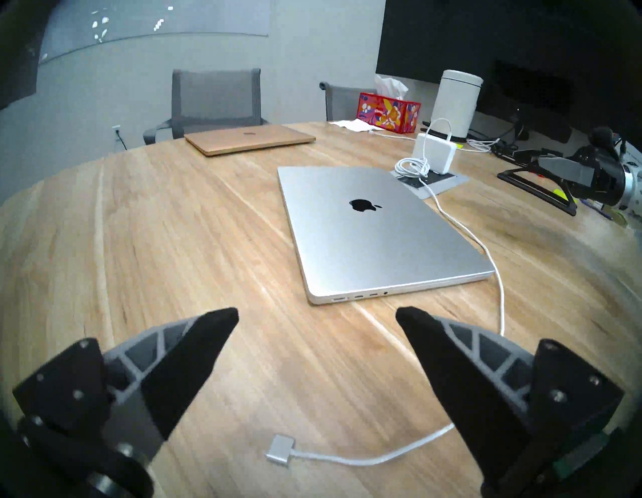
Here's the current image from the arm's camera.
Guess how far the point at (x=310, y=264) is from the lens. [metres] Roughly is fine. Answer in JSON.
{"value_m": 0.24}
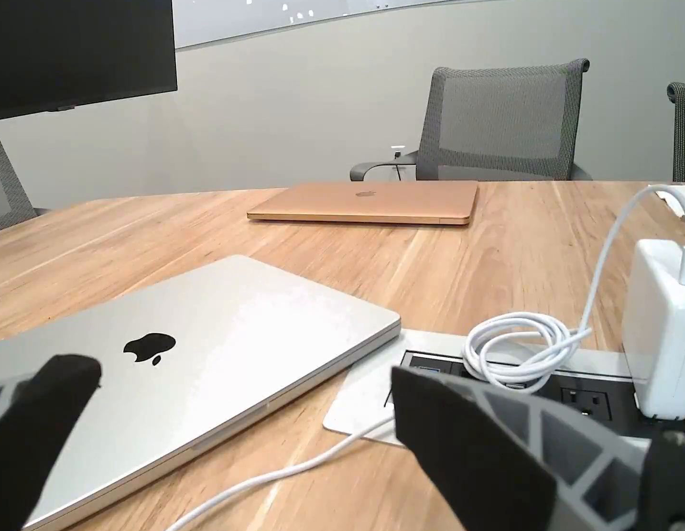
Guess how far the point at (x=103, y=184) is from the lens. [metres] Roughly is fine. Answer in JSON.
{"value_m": 2.35}
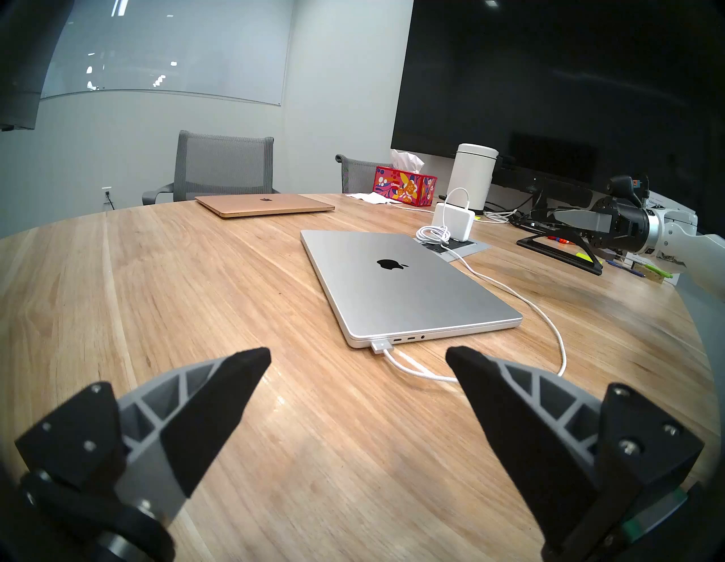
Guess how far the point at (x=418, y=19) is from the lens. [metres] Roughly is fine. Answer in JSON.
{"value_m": 1.19}
